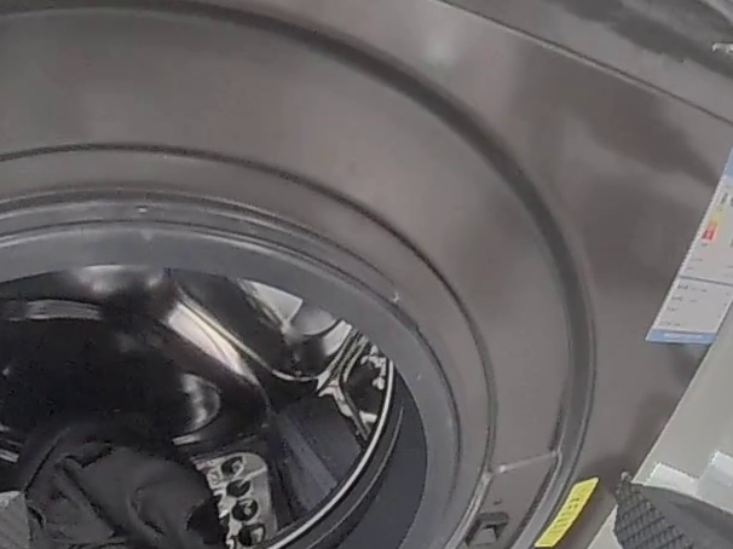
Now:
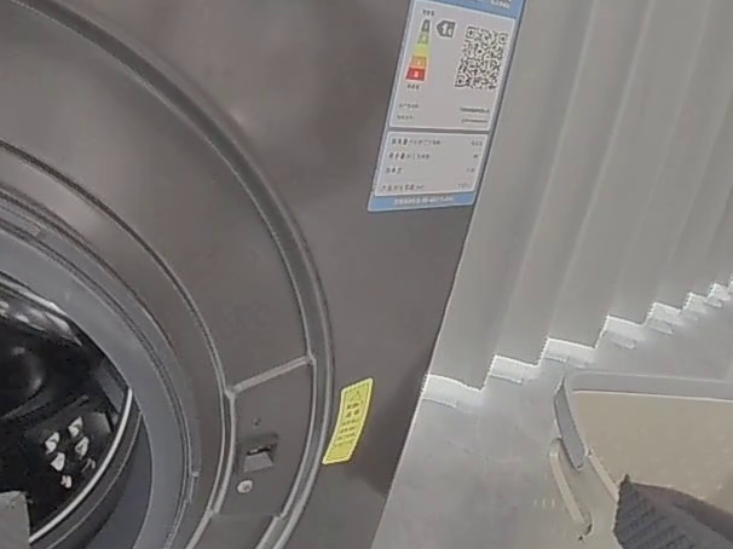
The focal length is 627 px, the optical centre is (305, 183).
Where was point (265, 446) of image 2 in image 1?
[495, 524]
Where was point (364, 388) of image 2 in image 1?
[589, 487]
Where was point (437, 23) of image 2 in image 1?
[731, 196]
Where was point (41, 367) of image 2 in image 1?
[215, 404]
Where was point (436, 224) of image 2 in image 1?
[684, 357]
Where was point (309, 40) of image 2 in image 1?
[650, 200]
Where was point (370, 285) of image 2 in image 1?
[624, 401]
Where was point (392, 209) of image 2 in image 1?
[661, 341]
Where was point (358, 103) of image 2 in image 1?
[666, 253]
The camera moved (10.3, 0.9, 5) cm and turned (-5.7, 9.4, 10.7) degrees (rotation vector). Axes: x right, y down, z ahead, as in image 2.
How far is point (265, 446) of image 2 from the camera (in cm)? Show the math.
Match in image 1: (495, 524)
Lens distortion: too large to triangulate
Depth ≈ 30.2 cm
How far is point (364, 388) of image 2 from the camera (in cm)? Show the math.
Match in image 1: (589, 487)
Lens distortion: too large to triangulate
Depth ≈ 30.9 cm
